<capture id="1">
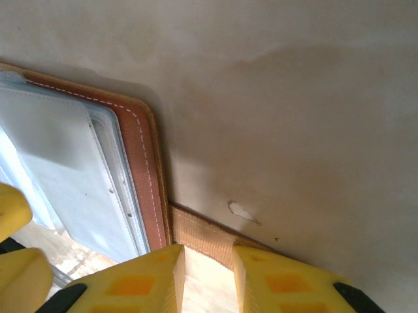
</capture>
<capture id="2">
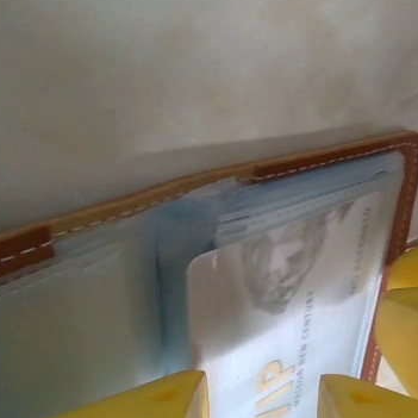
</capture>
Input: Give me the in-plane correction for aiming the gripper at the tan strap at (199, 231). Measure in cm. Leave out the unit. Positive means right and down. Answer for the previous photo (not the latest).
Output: -0.4, -0.6
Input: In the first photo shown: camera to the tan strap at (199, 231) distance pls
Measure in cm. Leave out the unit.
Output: 9.6
